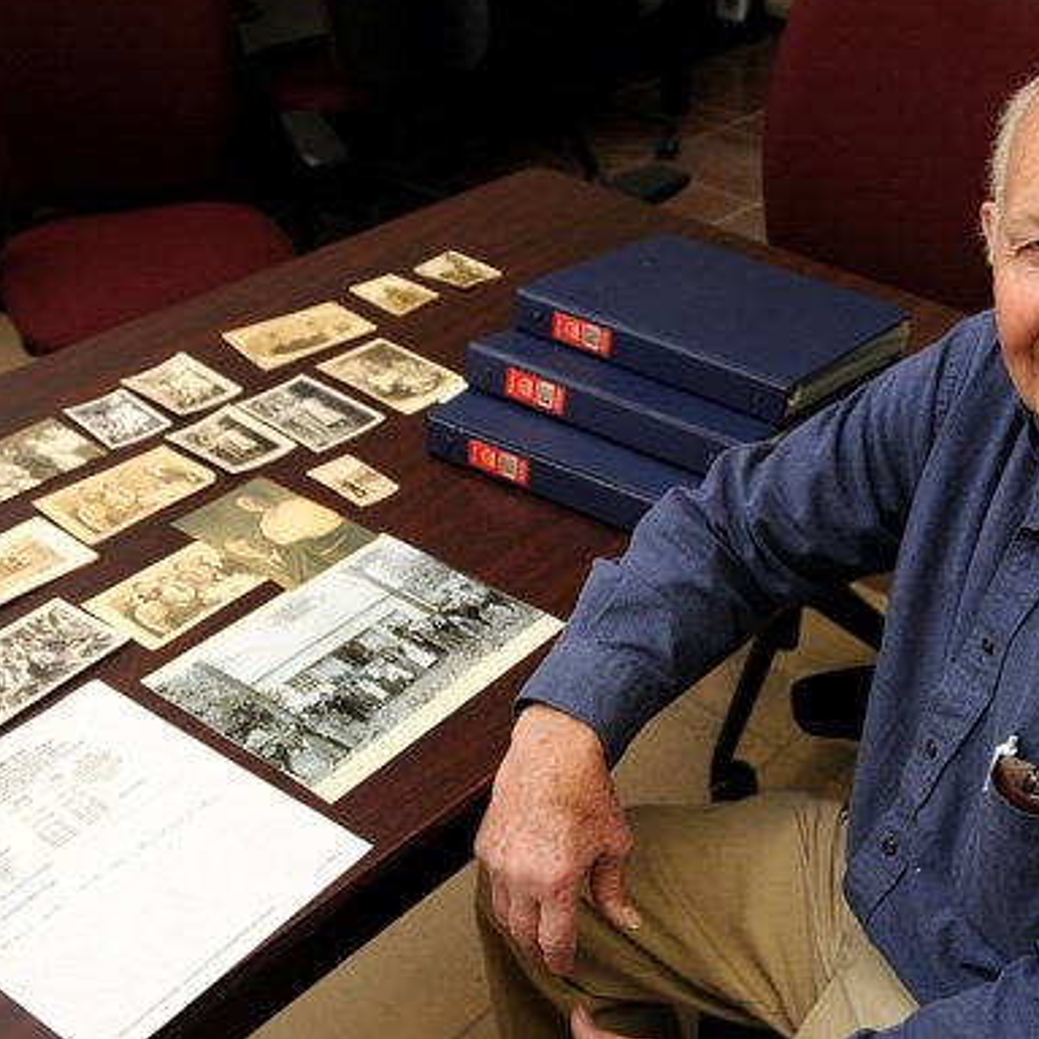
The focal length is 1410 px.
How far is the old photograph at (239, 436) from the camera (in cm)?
145.8
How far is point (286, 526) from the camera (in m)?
1.342
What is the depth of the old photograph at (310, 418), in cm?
151.0
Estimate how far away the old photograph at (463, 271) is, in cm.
180.8
